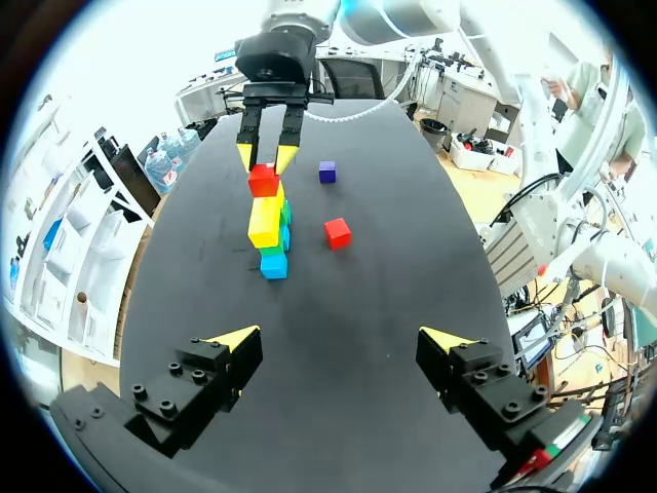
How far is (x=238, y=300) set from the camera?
0.928 ft

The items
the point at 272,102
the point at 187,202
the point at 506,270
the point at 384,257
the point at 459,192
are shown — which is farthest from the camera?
the point at 459,192

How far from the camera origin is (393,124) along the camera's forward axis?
0.548 m

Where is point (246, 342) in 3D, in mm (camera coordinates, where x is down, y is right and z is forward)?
(40, -40, 83)

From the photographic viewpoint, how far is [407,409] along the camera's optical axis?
203 mm

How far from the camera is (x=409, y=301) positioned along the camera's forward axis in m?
0.280

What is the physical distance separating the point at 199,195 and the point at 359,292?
0.405 metres

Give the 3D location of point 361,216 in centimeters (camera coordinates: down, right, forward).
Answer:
(-5.9, 3.9, 35.9)

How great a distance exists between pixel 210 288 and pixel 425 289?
0.323 metres

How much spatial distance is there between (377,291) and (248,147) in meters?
0.247

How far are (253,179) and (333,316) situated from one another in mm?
196

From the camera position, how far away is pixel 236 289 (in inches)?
11.50

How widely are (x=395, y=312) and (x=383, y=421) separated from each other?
14.6 centimetres

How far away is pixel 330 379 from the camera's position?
22.9 centimetres

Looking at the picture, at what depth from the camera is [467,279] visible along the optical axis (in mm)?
293

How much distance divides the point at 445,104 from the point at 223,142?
202.2cm

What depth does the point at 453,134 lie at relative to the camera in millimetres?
1567

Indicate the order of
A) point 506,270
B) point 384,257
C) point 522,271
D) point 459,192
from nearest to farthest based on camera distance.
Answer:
point 384,257, point 522,271, point 506,270, point 459,192

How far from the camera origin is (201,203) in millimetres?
390

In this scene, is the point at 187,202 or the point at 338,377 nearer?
the point at 338,377

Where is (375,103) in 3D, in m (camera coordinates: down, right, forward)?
(-0.540, 0.134, 0.646)

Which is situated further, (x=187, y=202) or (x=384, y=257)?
(x=187, y=202)

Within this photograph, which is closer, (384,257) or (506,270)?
(384,257)
